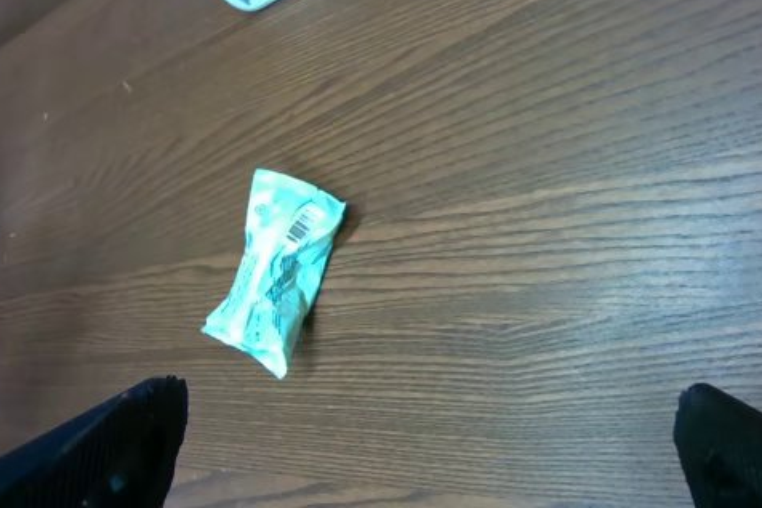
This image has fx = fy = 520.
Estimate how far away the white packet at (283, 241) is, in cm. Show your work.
True size ≈ 11.8 cm
Edge pixels: (246, 351), (303, 182)
Apparent size = sqrt((303 - 246)^2 + (351 - 182)^2) = 178 px
Distance = focal length * true size / apparent size = 520 * 11.8 / 178 = 34.5 cm
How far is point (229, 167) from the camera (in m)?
0.438
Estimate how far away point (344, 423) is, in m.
0.334
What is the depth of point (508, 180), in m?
0.308
